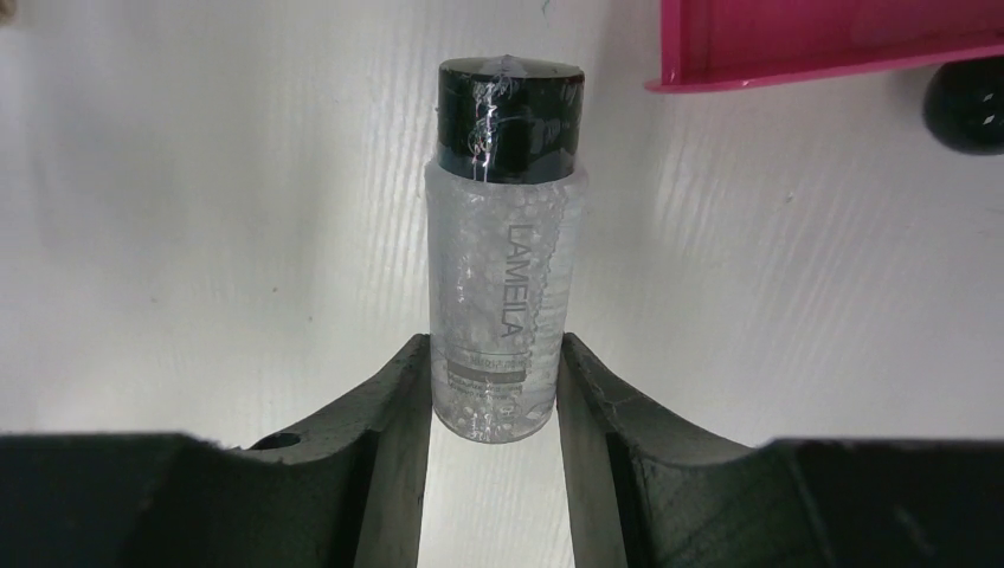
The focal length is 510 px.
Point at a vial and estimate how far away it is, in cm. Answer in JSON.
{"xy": [507, 180], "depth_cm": 9.8}
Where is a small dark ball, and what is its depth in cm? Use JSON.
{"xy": [964, 103], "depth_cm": 13.1}
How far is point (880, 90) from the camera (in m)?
0.158
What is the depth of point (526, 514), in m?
0.252
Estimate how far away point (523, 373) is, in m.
0.119
